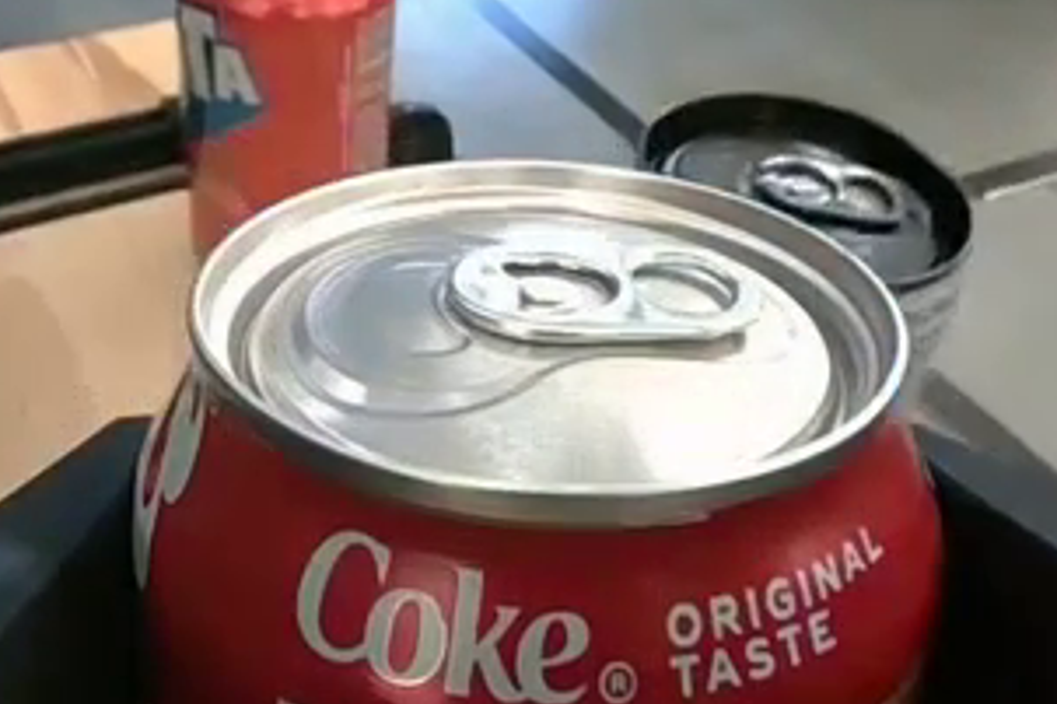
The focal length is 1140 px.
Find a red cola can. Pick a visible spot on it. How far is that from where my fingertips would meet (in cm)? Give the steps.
Where the fingertips would meet: at (554, 482), depth ~ 10.9 cm
Red cola can: at (540, 530), depth ~ 7.0 cm
Forward = object depth - fingertip depth = 7.0 - 10.9 = -3.9 cm
Right of the fingertips ~ -0.5 cm
Down from the fingertips ~ -0.4 cm
Straight-line distance = sqrt(forward**2 + right**2 + down**2) = sqrt((-3.9)**2 + (-0.5)**2 + (-0.4)**2) = 4.0 cm
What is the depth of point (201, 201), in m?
0.366
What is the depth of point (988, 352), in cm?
177.0
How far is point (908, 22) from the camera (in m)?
2.648
